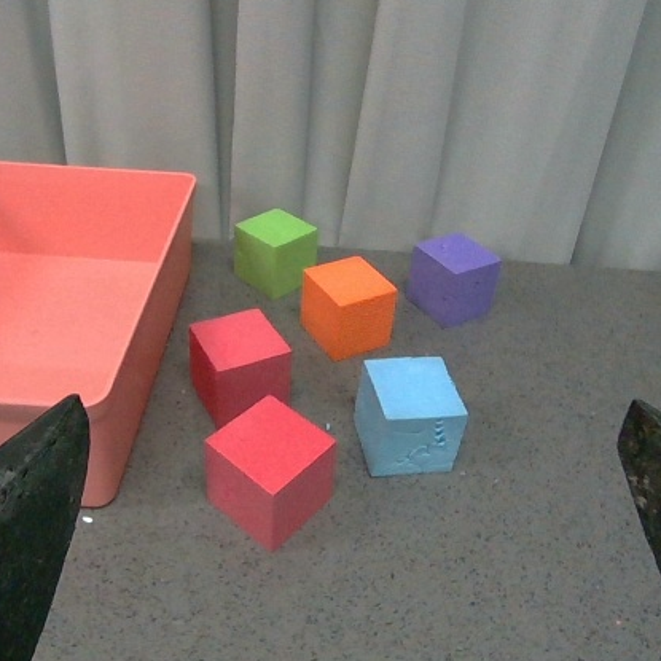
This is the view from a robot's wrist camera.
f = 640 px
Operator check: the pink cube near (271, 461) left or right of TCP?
left

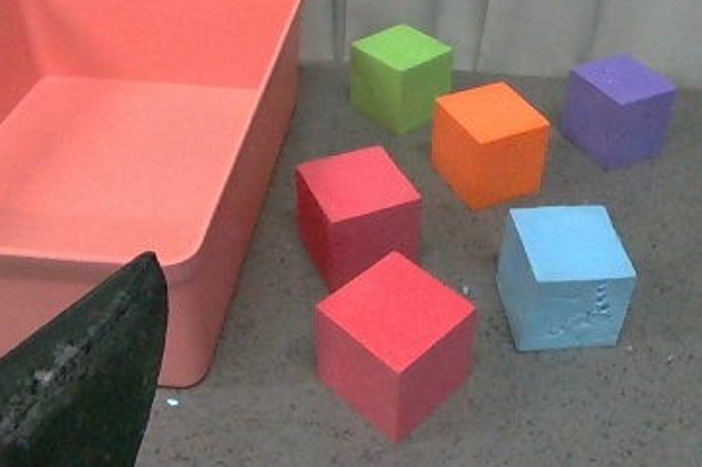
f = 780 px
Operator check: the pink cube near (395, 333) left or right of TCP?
left

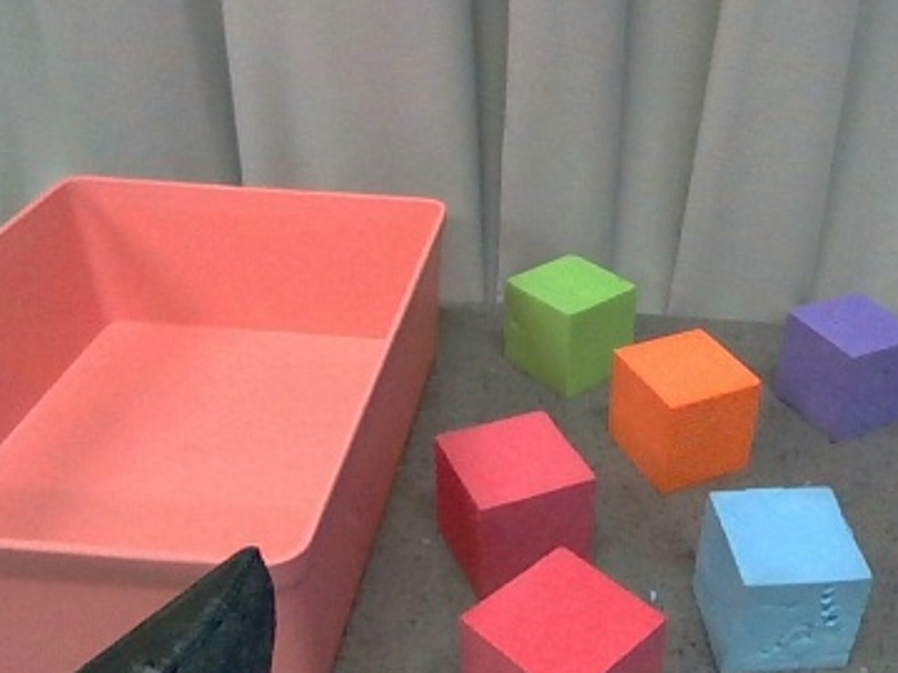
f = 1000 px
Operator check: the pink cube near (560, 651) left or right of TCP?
left

